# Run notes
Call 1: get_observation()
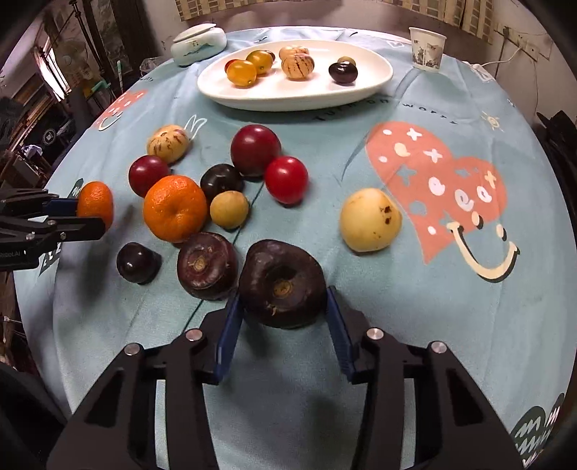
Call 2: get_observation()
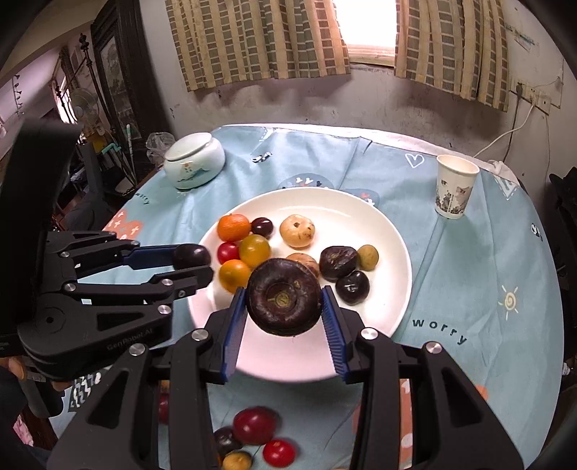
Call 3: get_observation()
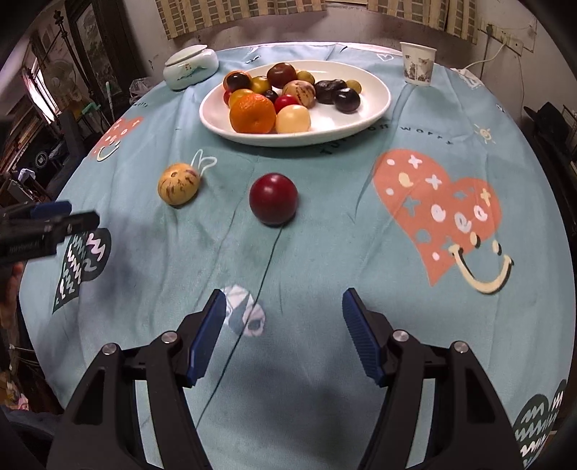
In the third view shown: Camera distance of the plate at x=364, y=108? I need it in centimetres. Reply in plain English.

23.9cm or so.

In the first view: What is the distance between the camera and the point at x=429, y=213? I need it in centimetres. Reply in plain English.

The point at x=429, y=213 sits about 13.8cm away.

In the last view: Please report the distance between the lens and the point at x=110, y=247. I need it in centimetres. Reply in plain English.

It's about 19.6cm away.

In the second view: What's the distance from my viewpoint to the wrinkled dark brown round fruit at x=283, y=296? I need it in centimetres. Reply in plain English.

Somewhere near 10.8cm.

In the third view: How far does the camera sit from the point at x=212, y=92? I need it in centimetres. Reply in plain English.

The depth is 26.9cm.

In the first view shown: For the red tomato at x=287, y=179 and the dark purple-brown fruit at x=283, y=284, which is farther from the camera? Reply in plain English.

The farther one is the red tomato.

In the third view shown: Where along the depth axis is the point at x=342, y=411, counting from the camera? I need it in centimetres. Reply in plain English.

The camera is 10.8cm from the point at x=342, y=411.

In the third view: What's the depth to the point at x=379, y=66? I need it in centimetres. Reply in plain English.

About 32.2cm.

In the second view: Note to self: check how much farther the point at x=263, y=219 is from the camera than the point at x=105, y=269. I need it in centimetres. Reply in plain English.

I'd say 17.1cm.

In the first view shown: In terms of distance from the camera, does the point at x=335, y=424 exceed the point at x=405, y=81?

No

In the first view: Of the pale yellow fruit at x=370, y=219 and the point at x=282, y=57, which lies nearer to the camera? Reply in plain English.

That would be the pale yellow fruit at x=370, y=219.

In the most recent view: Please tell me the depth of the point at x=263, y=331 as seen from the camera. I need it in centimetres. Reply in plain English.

Approximately 14.4cm.

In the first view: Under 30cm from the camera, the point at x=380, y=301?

Yes

